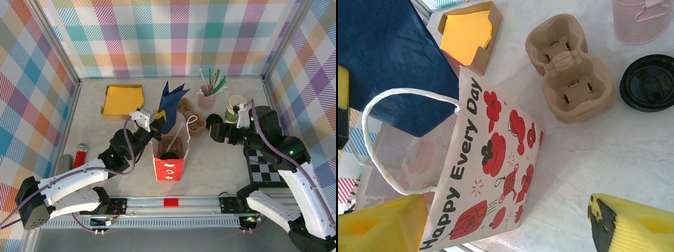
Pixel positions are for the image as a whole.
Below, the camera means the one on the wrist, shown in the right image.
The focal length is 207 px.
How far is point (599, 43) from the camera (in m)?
0.439
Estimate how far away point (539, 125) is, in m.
0.423
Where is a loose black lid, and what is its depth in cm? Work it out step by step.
Location: (649, 83)
Edge pixels: (646, 56), (646, 112)
Size in the image = 112 - 56 = 56 px
Real size ≈ 9.2 cm
Distance from the camera = focal length · real size / size in the image = 207 · 9.2 / 56 = 34.0 cm
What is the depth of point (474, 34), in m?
0.609
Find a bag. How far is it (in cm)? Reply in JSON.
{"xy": [491, 174], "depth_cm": 26.2}
